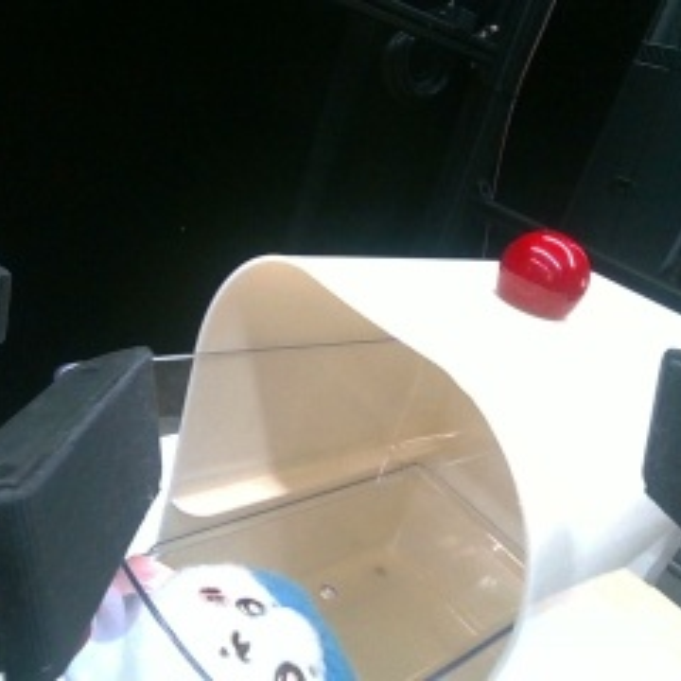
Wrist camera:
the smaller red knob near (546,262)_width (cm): 2.4
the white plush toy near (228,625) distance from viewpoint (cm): 14.4
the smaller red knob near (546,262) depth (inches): 6.8
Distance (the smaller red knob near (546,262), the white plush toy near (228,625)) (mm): 125
